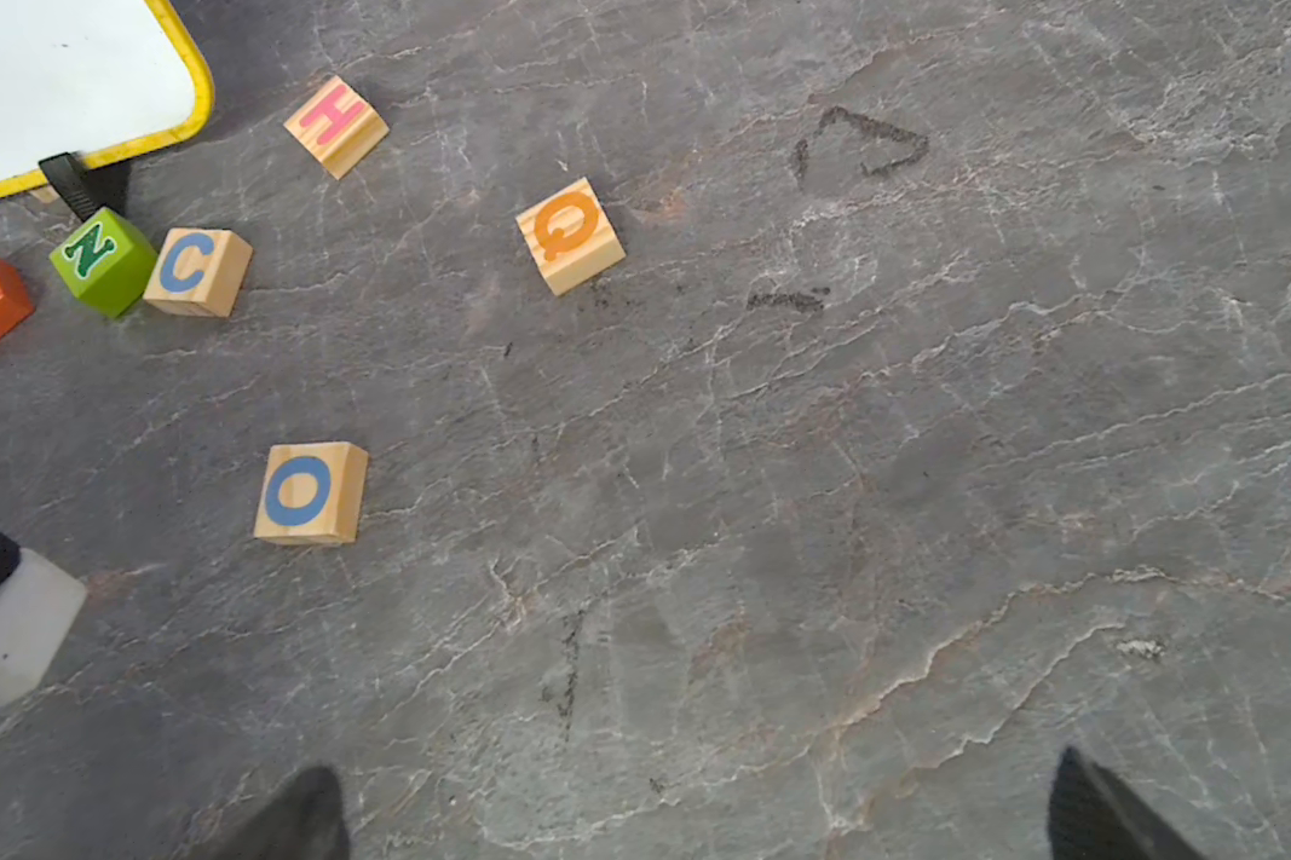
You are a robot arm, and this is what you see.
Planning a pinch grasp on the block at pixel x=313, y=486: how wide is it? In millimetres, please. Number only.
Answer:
33
